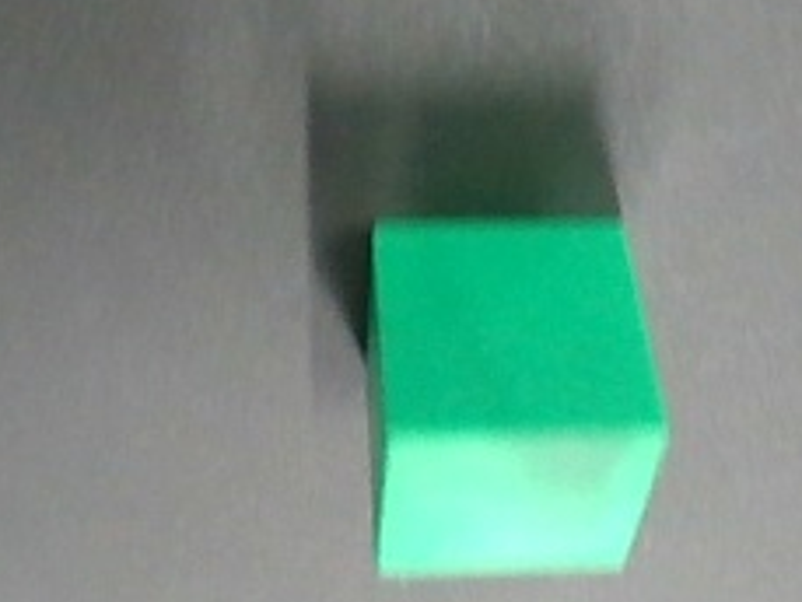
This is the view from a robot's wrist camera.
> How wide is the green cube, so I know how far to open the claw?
around 0.036m
